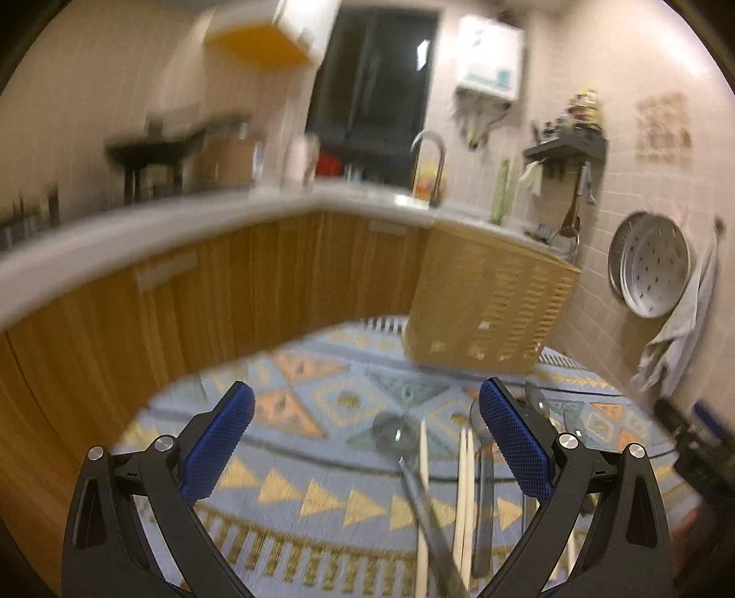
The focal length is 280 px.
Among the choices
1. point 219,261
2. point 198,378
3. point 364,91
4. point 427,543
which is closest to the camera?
point 427,543

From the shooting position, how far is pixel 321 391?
23.8cm

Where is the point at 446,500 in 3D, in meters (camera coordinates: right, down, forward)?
(0.055, 0.137, 0.158)

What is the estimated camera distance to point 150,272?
1.104 feet

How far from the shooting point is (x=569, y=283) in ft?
0.877

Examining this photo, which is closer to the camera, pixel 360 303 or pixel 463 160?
pixel 360 303

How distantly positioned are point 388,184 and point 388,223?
663 mm

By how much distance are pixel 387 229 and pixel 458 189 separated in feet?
2.286

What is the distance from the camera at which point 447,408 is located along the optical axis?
246 mm

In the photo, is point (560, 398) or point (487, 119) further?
point (487, 119)

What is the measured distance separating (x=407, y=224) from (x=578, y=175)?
71.2 centimetres

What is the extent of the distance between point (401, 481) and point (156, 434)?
19.3 cm

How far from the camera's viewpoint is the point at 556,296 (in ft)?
0.901

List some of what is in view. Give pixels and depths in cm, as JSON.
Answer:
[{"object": "white counter", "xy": [138, 249], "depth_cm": 29.2}, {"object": "patterned blue cloth", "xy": [322, 497], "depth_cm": 14.8}, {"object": "tan slotted utensil basket", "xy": [492, 313], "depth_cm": 27.5}, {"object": "metal ladle", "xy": [395, 433], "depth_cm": 21.0}]

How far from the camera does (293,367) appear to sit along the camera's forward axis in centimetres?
25.7

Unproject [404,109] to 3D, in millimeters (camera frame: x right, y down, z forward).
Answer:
(209, -1136, 1355)

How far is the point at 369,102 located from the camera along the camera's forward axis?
137.5 cm

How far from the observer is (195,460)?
59 mm
